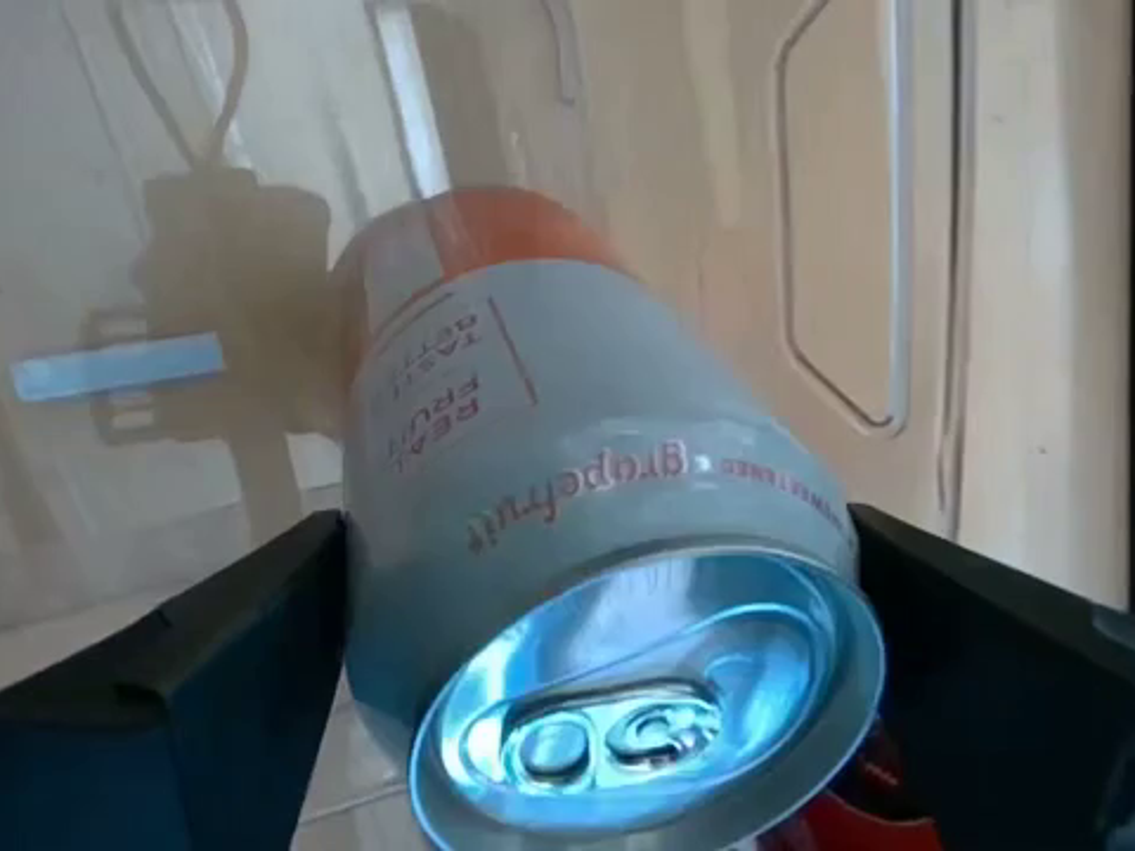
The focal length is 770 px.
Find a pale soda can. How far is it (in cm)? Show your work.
Position in the image: (615, 646)
Edges: (353, 526), (845, 511)
Size in the image = sqrt((845 - 353)**2 + (526 - 511)**2) = 492 px
Real size ~ 5.8 cm
Depth = focal length * real size / size in the image = 770 * 5.8 / 492 = 9.1 cm
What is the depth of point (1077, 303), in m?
0.268
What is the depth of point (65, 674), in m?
0.062
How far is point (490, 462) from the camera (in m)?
0.084
